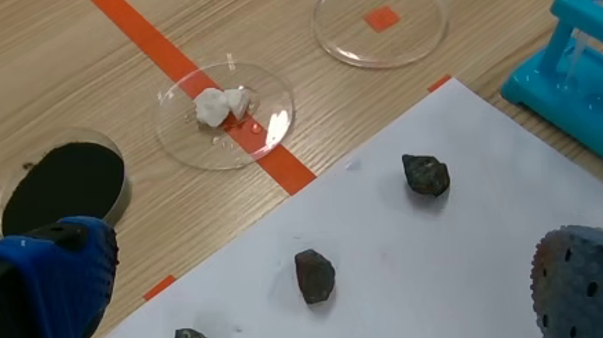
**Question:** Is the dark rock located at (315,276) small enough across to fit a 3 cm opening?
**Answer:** Yep.

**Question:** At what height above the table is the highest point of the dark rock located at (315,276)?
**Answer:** 1.9 cm.

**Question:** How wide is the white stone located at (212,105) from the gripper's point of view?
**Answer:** 2.2 cm.

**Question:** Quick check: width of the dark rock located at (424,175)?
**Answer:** 2.4 cm.

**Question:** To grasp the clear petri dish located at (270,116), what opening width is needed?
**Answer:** 9.0 cm.

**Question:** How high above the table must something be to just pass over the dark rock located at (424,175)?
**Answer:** 1.9 cm.

